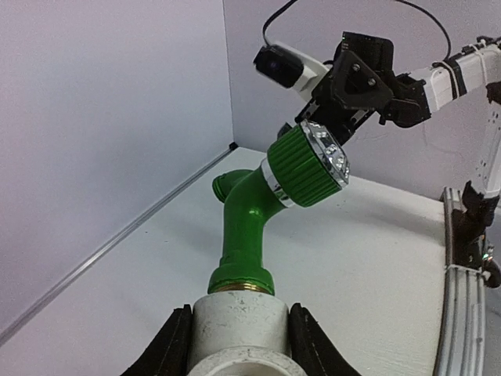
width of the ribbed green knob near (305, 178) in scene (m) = 0.022
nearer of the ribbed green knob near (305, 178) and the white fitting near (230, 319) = white fitting
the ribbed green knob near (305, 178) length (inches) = 1.3
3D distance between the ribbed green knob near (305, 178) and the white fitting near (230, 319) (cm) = 6.4
